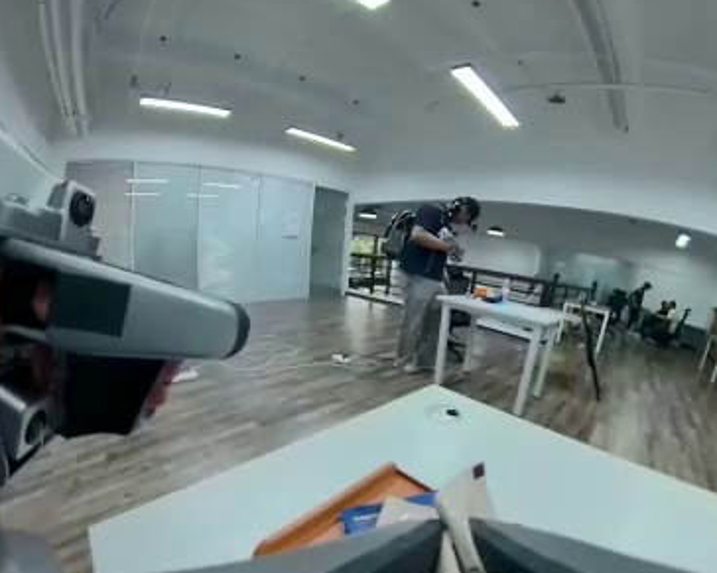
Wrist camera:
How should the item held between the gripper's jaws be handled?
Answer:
It should be held with gentle, steady pressure so that it is neither crushed nor dropped.
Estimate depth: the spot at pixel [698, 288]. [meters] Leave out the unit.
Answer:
3.17
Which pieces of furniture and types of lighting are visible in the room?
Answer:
Tables, chairs, ceiling lights
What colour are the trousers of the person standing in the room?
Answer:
Light grey
